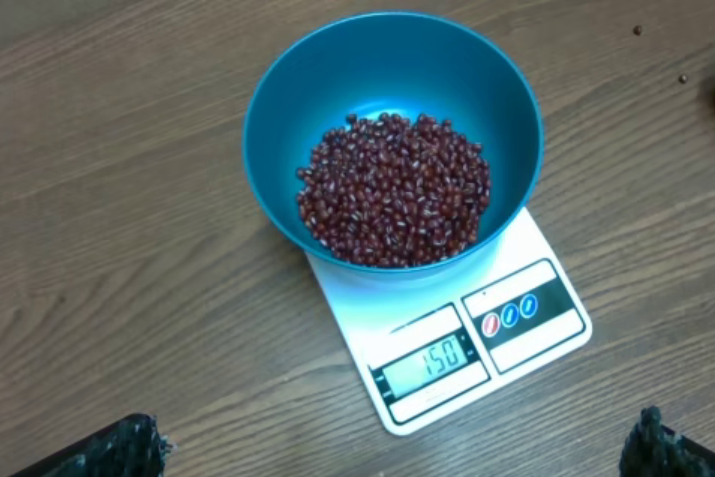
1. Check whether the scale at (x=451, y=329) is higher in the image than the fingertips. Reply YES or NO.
YES.
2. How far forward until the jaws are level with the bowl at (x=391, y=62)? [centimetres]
28 cm.
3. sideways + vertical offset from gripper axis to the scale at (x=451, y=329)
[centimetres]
Right 3 cm, down 10 cm.
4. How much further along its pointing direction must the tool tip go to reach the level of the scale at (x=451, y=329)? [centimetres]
20 cm.
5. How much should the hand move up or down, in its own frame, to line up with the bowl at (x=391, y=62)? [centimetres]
Up 5 cm.
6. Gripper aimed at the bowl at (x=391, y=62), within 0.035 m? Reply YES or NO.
NO.
